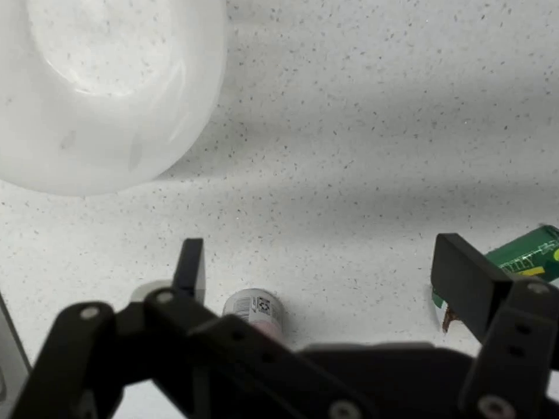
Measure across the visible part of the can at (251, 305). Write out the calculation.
Real size ≈ 5.2 cm
Opposite edges: (230, 296), (282, 320)
Apparent size = √((282 - 230)² + (320 - 296)²) = 57 px
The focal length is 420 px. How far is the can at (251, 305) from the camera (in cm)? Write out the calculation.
Depth = focal length · real size / apparent size = 420 · 5.2 / 57 = 38.3 cm
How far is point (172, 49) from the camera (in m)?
0.310
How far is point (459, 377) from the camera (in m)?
0.085
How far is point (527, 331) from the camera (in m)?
0.089
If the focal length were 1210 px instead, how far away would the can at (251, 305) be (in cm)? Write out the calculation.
Depth = focal length · real size / apparent size = 1210 · 5.2 / 57 = 110.4 cm
